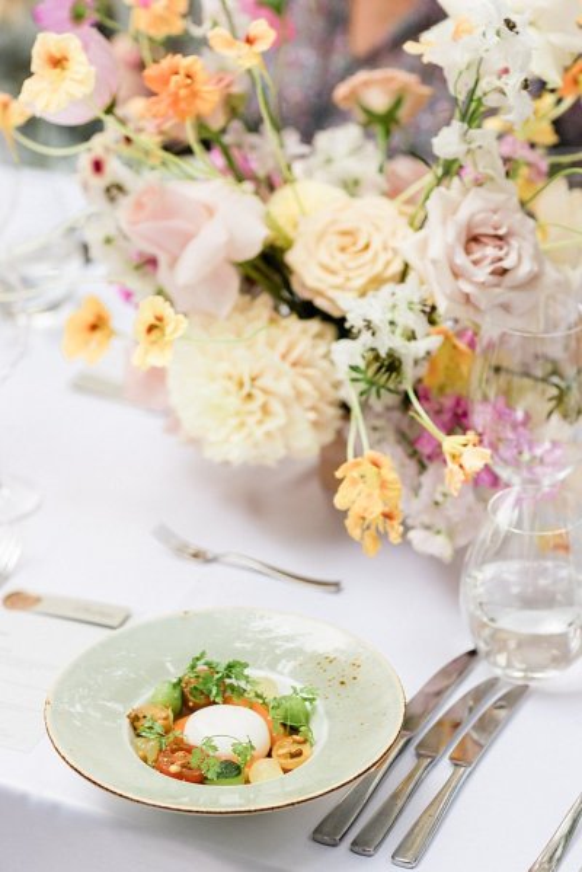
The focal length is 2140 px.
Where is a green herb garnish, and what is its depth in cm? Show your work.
Position in the image: (218, 679)
Edges: (185, 673), (252, 684)
Size in pixels = √((252 − 185)² + (684 − 673)²) = 68 px
True size ≈ 4.9 cm
Distance = focal length × true size / size in pixels = 2140 × 4.9 / 68 = 154.2 cm
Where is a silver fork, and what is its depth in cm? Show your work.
Position in the image: (236, 561)
Edges: (153, 534), (339, 590)
Size in pixels = √((339 − 153)² + (590 − 534)²) = 194 px
True size ≈ 16.3 cm
Distance = focal length × true size / size in pixels = 2140 × 16.3 / 194 = 179.8 cm
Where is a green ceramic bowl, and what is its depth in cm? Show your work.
Position in the image: (266, 649)
Edges: (45, 711), (403, 696)
Size in pixels = √((403 − 45)² + (711 − 696)²) = 358 px
True size ≈ 25.4 cm
Distance = focal length × true size / size in pixels = 2140 × 25.4 / 358 = 151.8 cm
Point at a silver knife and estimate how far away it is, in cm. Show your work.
Position in the image: (406, 734)
Edges: (320, 843), (472, 649)
Size in pixels = √((472 − 320)² + (843 − 649)²) = 246 px
True size ≈ 17.8 cm
Distance = focal length × true size / size in pixels = 2140 × 17.8 / 246 = 154.8 cm
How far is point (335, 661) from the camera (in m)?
1.558
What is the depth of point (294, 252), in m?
1.746
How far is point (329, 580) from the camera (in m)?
1.754
